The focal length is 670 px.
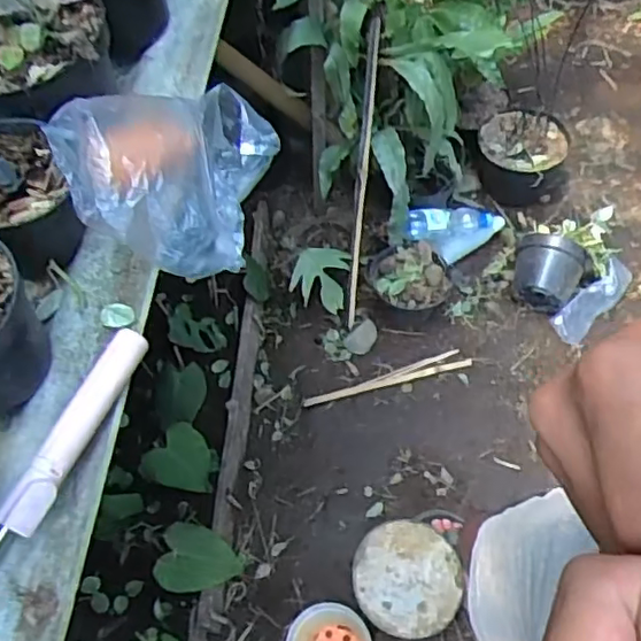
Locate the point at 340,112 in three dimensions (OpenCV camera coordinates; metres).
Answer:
(0.041, -0.427, 1.380)

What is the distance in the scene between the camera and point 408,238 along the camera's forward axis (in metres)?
1.469

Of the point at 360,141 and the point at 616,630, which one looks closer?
the point at 616,630

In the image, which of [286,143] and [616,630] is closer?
[616,630]

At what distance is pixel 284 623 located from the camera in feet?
4.118

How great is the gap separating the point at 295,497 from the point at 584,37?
1517 mm

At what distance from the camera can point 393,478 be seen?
1357mm

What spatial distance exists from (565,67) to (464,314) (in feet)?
2.749

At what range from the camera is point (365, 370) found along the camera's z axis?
4.803 ft

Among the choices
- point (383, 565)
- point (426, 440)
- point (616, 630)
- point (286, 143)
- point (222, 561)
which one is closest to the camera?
point (616, 630)

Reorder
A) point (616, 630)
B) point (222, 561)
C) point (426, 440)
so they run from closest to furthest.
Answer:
point (616, 630), point (222, 561), point (426, 440)

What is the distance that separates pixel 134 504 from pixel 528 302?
0.939 metres

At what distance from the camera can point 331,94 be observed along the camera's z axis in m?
1.362

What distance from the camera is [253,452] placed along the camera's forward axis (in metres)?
1.438

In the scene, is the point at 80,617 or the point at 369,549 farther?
the point at 80,617

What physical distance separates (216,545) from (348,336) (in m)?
0.523

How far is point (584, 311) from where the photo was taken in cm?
148.2

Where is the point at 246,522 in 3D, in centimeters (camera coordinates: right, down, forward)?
(-14.9, 40.6, 135.6)

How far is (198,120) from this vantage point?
0.601 m

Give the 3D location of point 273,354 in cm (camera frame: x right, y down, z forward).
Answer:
(-10.4, 7.6, 150.5)

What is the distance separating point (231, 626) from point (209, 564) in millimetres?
138

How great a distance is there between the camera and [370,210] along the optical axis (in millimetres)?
1580

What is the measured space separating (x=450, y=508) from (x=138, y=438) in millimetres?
665
